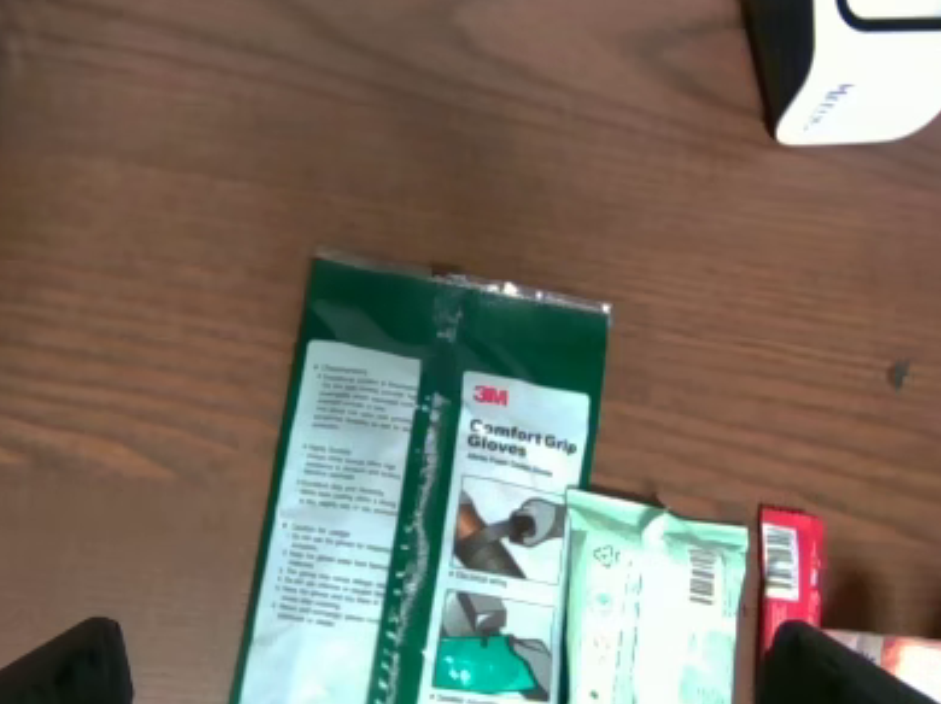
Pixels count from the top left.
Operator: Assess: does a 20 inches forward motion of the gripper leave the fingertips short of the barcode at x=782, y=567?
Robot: no
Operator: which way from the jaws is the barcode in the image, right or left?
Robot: right
